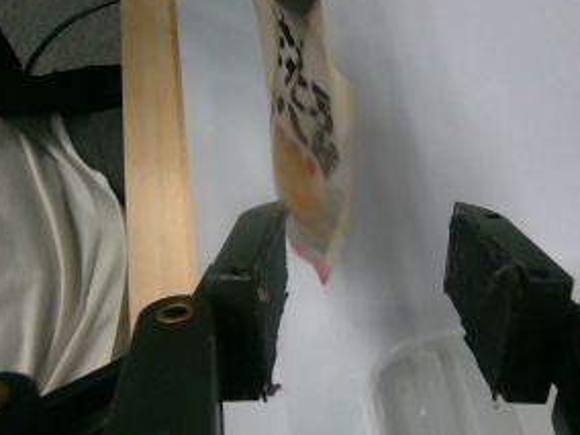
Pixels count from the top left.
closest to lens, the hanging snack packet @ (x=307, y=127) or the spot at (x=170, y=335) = The spot at (x=170, y=335)
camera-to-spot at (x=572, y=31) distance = 14.1 inches
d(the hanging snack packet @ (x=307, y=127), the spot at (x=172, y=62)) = 11.1 inches
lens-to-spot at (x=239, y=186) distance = 12.7 inches
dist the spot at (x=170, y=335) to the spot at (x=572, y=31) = 16.8 inches
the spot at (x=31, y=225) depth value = 13.0 inches
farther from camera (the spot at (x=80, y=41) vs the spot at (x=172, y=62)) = The spot at (x=80, y=41)
